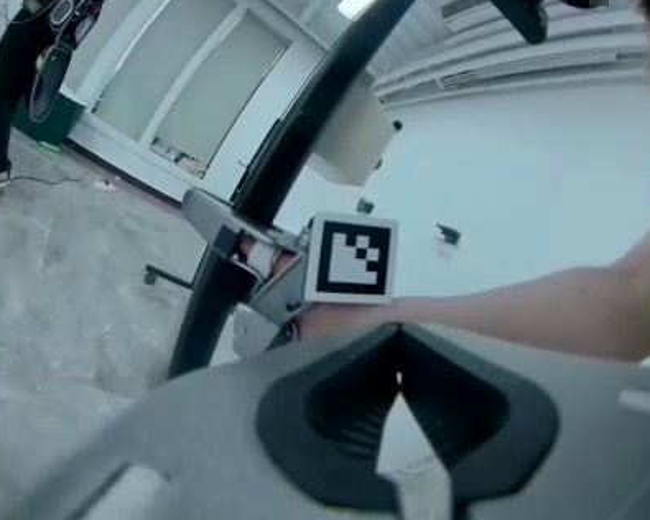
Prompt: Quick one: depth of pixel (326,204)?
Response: 3.26 meters

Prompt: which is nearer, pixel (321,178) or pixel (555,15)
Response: pixel (555,15)

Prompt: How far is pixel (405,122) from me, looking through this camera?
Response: 2.44 meters

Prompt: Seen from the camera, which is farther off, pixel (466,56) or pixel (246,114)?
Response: pixel (246,114)

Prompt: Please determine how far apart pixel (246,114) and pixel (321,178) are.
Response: 1.26 meters

